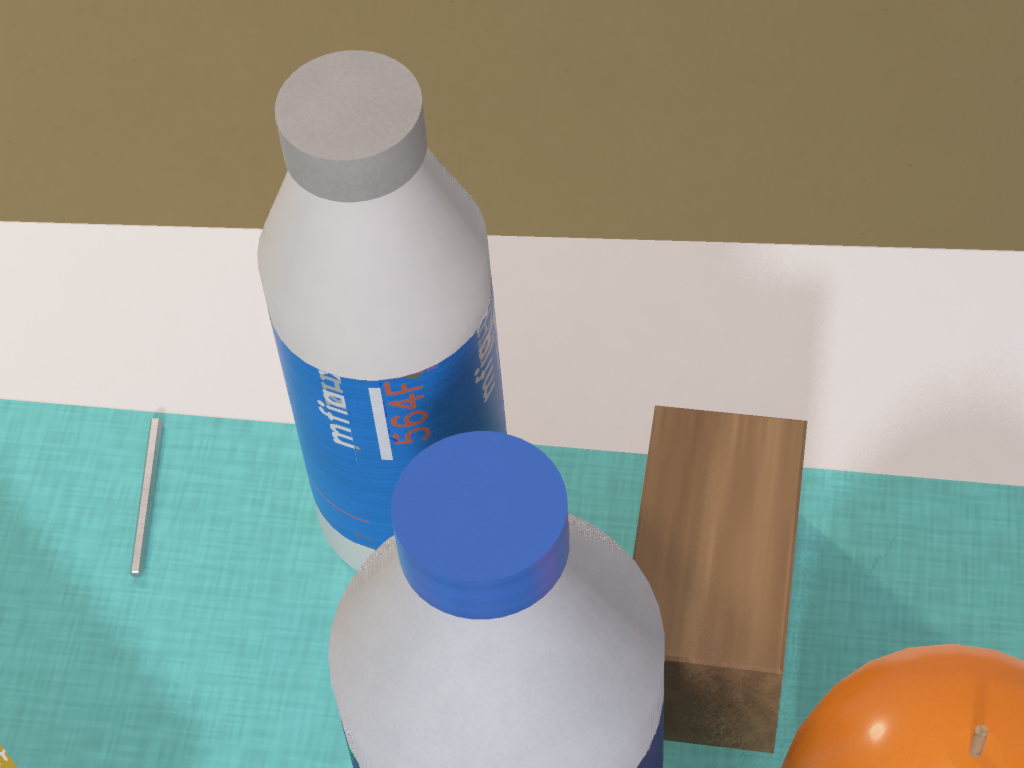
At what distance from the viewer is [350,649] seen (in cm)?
39.4

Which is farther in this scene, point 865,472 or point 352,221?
point 865,472

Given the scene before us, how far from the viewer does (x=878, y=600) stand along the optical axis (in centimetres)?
53.3

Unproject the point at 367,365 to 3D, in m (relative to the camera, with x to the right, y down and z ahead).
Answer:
(-0.031, -0.004, 0.464)

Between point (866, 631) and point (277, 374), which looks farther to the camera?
point (277, 374)

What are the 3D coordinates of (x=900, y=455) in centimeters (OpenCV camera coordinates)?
(10.1, 1.9, 55.7)

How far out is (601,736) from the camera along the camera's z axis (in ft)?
1.26

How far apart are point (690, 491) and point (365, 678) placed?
137mm

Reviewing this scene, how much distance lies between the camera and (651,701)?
0.39 metres

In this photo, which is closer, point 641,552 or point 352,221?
point 352,221

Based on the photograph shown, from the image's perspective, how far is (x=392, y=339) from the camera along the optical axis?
0.46 metres

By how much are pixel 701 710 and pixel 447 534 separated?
0.516 ft

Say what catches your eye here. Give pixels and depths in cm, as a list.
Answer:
- bottle (373,291): 45.0 cm

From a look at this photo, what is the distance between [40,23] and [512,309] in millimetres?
1165

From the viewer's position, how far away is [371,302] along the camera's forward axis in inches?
17.76

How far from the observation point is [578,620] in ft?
1.24

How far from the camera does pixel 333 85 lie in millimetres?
436

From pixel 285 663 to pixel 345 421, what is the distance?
0.08 meters
